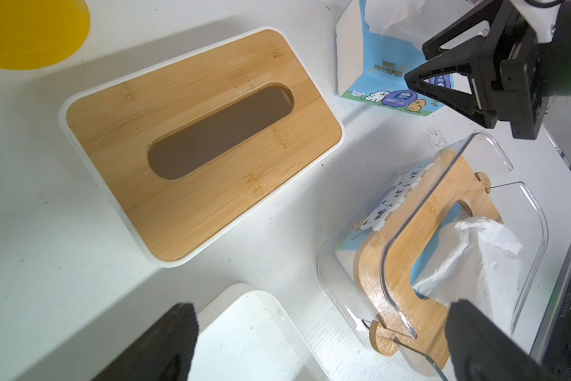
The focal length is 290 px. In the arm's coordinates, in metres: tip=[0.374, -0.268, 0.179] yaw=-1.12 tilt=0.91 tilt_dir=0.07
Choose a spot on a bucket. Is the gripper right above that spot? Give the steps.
Bucket: at (4, 8)
Spot straight below the gripper: (237, 284)
Error right in the picture: about -0.161 m
Error up in the picture: about 0.151 m
Picture right, in the arm's axes = (cos(yaw), sin(yaw)) = (cos(-1.12), sin(-1.12)) = (0.436, -0.900)
Picture up, in the arm's axes = (-sin(yaw), cos(yaw)) = (0.900, 0.436)
Move = error right * picture right + error up * picture up = -0.161 * (0.436, -0.900) + 0.151 * (0.900, 0.436) = (0.066, 0.211) m
Goal = tip + move = (0.374, -0.268) + (0.066, 0.211) = (0.440, -0.057) m
Length of the move = sqrt(0.066^2 + 0.211^2) = 0.221 m
Lined up (within 0.02 m)? 0.221 >= 0.02, so no
